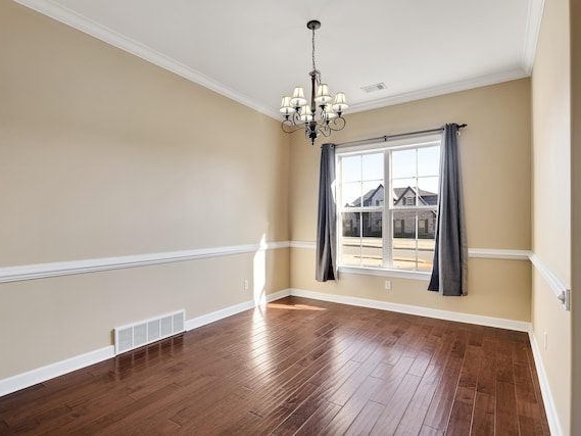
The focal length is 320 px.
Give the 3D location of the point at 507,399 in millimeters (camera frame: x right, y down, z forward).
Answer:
(1580, 1322, 2343)

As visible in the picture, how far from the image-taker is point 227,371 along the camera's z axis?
2.75 metres

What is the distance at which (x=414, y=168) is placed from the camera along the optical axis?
4452mm

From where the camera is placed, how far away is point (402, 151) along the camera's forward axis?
455 centimetres

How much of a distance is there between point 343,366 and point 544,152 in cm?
244

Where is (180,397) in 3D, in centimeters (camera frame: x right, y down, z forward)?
(-81, 132, 235)

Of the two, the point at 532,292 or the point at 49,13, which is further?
the point at 532,292

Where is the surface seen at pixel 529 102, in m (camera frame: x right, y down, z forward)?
(2.71, -1.31, 3.66)

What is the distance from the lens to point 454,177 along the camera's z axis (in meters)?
3.99

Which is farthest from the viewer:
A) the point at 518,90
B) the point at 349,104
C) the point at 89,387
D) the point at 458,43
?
the point at 349,104

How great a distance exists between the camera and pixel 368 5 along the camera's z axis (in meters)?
2.58

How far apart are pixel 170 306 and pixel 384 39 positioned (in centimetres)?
351

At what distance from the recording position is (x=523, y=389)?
8.12 ft

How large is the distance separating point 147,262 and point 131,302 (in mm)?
410

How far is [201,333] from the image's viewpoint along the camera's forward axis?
3.64 meters

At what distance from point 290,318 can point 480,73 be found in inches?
148

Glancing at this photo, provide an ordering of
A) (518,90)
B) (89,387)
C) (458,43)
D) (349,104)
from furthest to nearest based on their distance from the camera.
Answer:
(349,104), (518,90), (458,43), (89,387)

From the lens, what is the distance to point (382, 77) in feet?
12.7

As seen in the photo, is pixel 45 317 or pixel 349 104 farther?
pixel 349 104

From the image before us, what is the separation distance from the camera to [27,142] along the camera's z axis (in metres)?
2.46

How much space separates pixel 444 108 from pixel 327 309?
3.13 meters

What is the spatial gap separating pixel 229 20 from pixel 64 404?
3249 mm

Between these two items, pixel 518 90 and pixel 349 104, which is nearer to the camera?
pixel 518 90
